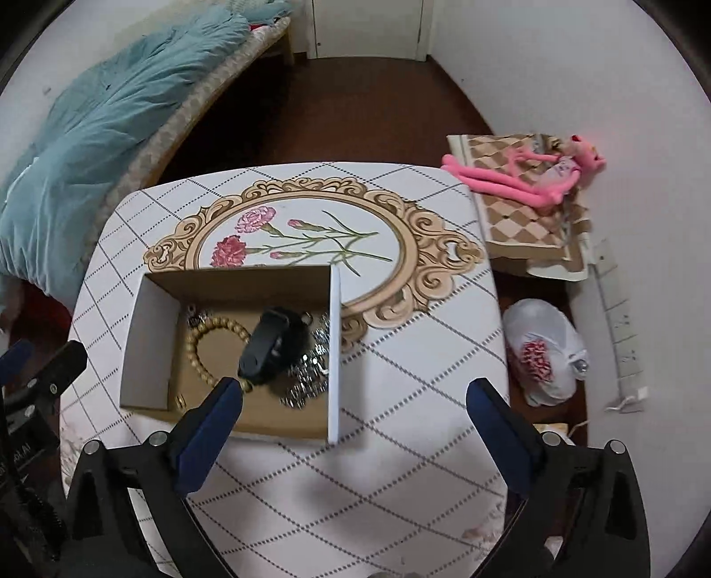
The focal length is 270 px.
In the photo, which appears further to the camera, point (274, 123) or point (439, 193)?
point (274, 123)

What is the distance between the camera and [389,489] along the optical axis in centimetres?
19.4

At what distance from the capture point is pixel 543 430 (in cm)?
49.7

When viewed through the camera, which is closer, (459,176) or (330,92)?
(459,176)

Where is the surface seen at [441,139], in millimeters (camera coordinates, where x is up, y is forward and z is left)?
(745, 1050, -404)

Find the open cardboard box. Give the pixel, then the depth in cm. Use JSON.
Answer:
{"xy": [156, 320], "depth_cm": 21.0}

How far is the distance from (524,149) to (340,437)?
88.6 cm

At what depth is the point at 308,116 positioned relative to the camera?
1.116 m

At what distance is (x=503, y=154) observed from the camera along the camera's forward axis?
65.8 cm

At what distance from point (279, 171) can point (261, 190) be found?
0.041 m

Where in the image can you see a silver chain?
(311, 369)

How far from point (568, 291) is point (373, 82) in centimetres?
157.4

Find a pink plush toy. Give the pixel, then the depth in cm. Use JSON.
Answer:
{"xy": [556, 174], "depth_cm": 51.1}

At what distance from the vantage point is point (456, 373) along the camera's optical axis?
232 millimetres

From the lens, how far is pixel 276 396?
0.731ft

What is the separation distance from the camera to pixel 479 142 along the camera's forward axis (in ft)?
2.261

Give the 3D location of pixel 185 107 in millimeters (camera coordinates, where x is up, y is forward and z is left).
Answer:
(514, 484, 441)

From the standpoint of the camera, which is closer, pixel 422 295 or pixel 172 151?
pixel 422 295

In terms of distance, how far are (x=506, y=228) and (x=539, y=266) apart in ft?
0.414

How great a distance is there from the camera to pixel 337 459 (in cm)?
20.5
